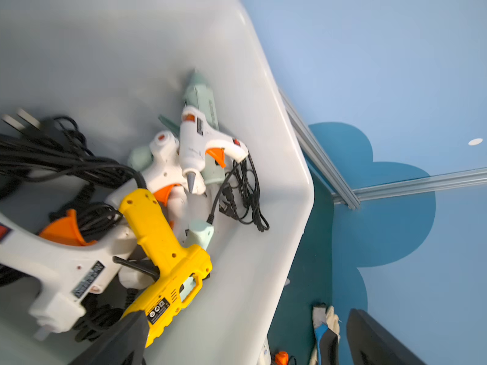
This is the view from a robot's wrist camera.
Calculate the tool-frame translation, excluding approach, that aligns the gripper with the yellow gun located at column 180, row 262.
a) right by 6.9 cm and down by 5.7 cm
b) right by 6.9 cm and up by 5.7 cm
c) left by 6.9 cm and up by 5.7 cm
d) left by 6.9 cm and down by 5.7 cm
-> d
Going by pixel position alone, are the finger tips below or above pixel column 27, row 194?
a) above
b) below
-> b
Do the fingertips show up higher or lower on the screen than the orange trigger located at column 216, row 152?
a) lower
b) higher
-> a
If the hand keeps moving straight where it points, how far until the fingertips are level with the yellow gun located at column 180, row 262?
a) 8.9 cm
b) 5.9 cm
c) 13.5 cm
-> a
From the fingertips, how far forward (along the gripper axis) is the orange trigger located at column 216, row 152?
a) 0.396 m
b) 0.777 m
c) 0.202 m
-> c
